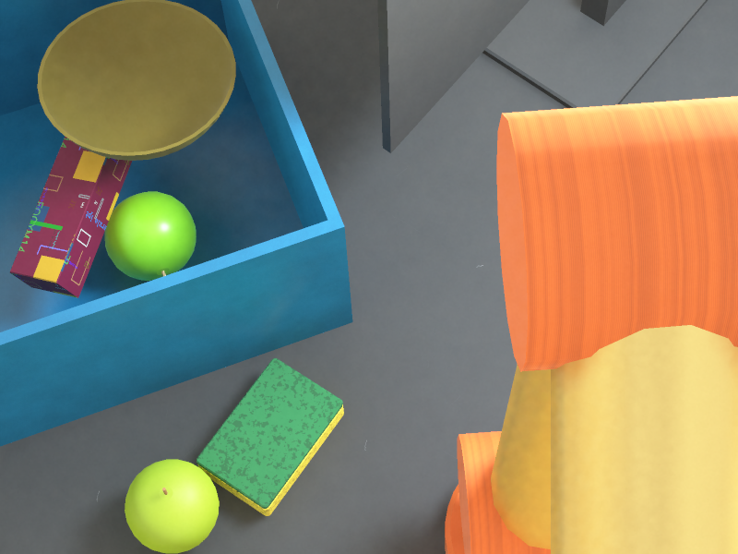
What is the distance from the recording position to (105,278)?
1.299 meters

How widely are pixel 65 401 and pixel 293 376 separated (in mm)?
176

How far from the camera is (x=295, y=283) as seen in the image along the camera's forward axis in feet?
3.868

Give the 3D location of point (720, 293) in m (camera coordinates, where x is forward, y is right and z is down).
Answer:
(0.588, 0.130, 0.006)

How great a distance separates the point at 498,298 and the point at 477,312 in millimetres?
21

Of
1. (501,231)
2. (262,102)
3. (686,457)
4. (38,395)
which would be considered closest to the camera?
(686,457)

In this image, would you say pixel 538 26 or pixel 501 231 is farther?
pixel 538 26

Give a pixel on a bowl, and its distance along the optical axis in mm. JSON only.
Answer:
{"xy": [136, 78], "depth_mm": 1254}

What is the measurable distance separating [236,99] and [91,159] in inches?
6.80

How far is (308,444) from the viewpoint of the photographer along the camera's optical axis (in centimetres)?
120.9

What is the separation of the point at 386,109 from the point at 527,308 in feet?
1.906

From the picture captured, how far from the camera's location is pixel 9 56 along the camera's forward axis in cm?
130.1

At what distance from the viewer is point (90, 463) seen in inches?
48.61

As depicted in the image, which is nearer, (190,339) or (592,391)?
(592,391)

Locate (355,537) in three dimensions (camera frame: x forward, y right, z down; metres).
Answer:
(1.204, -0.010, 0.198)

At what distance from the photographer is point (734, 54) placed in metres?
1.379

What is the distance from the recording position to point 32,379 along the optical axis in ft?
3.801

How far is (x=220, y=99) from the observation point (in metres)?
1.216
